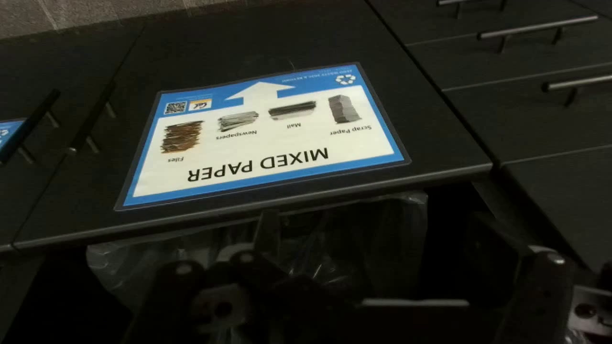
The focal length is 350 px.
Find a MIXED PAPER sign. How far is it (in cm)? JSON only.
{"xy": [267, 138], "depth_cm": 39.4}
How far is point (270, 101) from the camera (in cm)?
45.3
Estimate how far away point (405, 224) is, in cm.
41.7
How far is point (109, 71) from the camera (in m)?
0.577
